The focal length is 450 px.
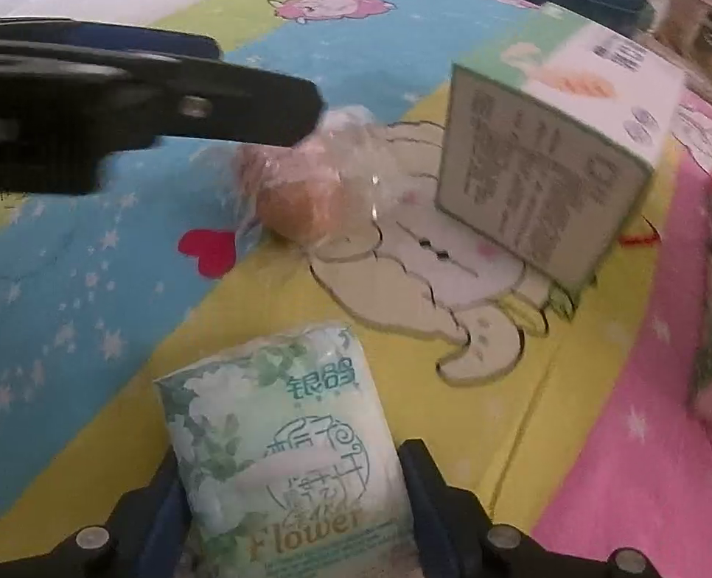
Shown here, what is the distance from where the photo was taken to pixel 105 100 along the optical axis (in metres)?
0.056

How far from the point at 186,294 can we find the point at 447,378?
0.305 feet

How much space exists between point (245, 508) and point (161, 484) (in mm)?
19

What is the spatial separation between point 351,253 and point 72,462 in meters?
0.120

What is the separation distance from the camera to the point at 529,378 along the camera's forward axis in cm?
13.5

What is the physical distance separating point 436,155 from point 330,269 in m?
0.075

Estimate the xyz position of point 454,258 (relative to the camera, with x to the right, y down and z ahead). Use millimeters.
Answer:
(35, -11, 158)

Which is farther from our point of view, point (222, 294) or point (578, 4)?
point (578, 4)

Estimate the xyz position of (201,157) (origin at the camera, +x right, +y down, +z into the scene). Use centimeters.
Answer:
(-6.8, -6.1, 19.1)

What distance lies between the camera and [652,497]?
0.366 feet

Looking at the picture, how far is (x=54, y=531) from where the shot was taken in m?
0.105

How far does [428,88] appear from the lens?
217mm

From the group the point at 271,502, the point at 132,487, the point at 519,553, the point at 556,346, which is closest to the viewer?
the point at 519,553

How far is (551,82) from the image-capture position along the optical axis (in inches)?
4.44

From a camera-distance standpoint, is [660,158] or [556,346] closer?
[660,158]

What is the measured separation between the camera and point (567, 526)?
0.109 m

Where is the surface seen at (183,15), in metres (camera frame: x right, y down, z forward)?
(-0.128, -0.224, 0.295)

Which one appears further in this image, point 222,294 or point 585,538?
point 222,294

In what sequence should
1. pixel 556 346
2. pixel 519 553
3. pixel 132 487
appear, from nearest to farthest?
pixel 519 553 < pixel 132 487 < pixel 556 346

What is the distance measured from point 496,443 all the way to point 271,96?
4.42 inches

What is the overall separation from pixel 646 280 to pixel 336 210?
4.96 inches

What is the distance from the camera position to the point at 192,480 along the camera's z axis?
0.296 feet

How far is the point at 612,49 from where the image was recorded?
12.6cm
